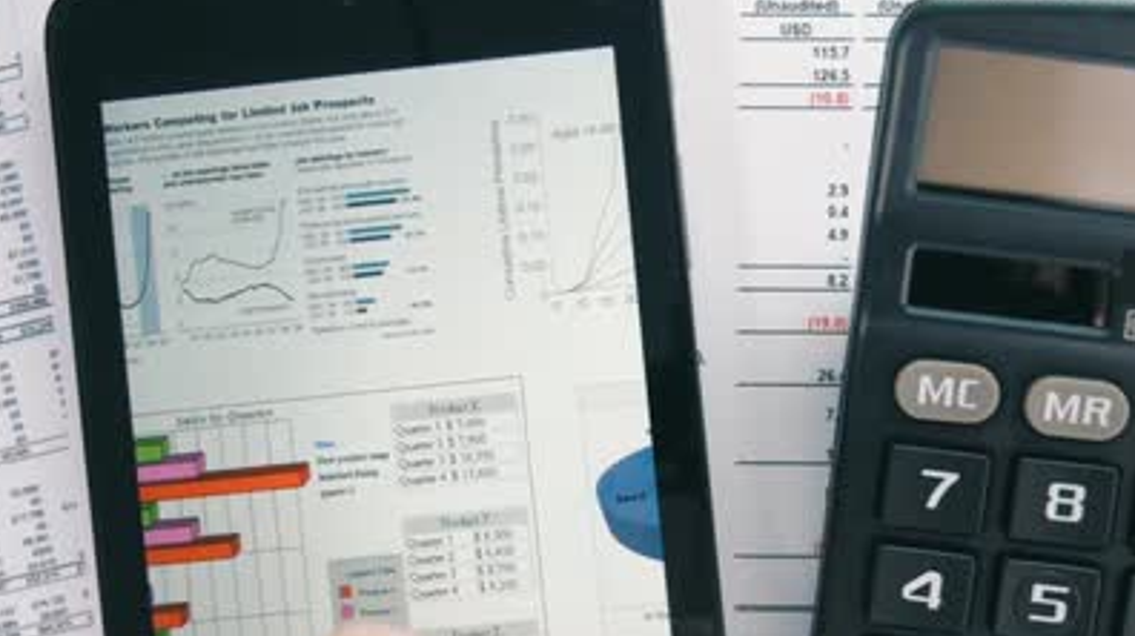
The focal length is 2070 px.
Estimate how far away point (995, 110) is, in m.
0.354
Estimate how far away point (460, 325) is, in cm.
40.4
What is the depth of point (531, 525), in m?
0.406
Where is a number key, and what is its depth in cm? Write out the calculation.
Position in the image: (935, 491)
Endpoints: (884, 482), (987, 497)
Apparent size = √((987 − 884)² + (497 − 482)²) = 104 px
Real size ≈ 1.9 cm
Depth = focal length × real size / apparent size = 2070 × 1.9 / 104 = 37.8 cm
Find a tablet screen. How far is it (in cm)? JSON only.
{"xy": [391, 388], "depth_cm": 40.6}
